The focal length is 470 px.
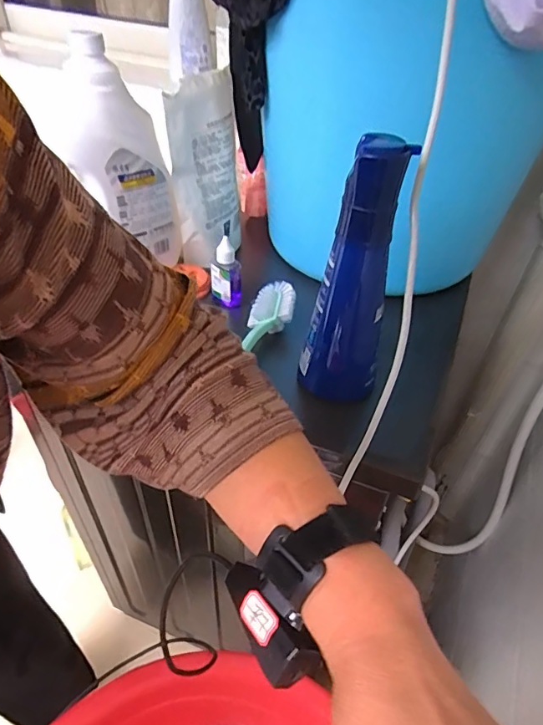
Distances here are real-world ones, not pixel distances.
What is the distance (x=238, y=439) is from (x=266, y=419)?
0.068 ft

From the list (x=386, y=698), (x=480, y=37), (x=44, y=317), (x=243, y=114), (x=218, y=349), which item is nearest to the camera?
(x=386, y=698)

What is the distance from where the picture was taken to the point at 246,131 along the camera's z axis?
67.1 cm

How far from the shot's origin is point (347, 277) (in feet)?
1.55

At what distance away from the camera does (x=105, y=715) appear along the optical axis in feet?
1.45

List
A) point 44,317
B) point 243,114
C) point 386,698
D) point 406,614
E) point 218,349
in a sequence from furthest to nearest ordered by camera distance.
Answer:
1. point 243,114
2. point 218,349
3. point 44,317
4. point 406,614
5. point 386,698

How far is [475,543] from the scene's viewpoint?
34.02 inches

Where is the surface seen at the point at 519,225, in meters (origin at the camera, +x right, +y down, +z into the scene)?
(0.393, -0.209, 0.786)

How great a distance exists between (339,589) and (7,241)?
223 mm

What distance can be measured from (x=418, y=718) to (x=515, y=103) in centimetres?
57.9

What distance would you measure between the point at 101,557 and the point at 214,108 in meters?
0.78

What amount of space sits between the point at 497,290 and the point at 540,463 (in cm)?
34.1

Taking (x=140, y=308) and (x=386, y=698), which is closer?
(x=386, y=698)

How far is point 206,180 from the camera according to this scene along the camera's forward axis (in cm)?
64.9

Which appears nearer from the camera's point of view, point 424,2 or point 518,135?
point 424,2

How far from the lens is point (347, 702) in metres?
0.18

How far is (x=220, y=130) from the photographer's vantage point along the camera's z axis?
636 millimetres

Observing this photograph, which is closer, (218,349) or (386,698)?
(386,698)

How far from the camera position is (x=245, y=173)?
0.81 m

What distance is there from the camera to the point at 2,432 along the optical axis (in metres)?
0.33

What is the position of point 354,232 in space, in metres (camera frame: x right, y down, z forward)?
(0.072, -0.109, 0.432)

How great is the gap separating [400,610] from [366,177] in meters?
0.32

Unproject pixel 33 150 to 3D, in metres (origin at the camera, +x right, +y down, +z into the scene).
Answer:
(-0.109, -0.095, 0.235)
